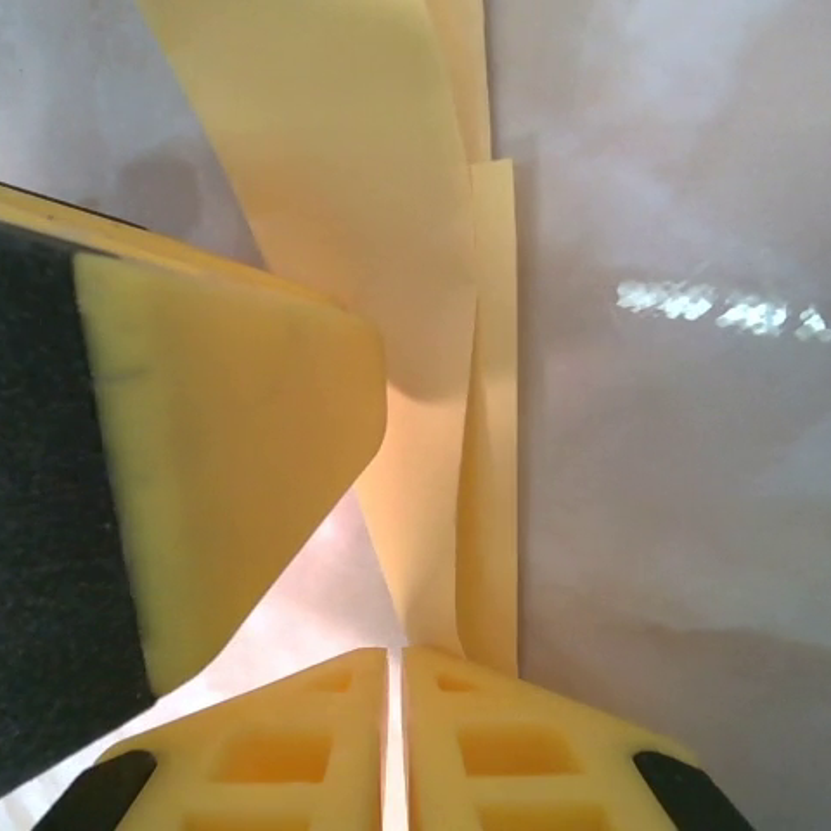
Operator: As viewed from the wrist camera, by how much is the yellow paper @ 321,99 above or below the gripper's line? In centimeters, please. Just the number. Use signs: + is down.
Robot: -7.2
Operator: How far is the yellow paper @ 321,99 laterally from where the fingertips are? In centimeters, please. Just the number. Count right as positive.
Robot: -1.0
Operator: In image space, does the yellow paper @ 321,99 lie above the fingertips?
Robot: yes
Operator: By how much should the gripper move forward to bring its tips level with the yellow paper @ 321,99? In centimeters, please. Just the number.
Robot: 3.2
